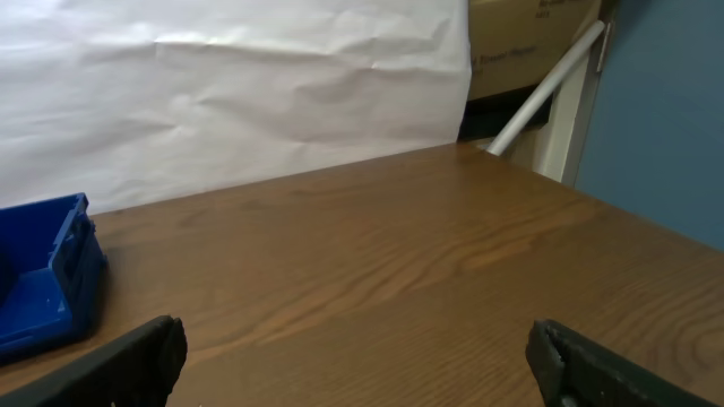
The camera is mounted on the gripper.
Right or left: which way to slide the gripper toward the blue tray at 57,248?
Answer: Going by the photo, left.
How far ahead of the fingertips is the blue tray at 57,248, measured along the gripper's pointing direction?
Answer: Around 18.0 centimeters to go.
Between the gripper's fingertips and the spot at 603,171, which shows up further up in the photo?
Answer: The spot at 603,171 is further up in the photo.
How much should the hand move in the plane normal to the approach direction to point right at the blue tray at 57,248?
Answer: It's 26.1 centimeters left and 10.5 centimeters down.
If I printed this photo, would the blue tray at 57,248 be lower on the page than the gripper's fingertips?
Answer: No.
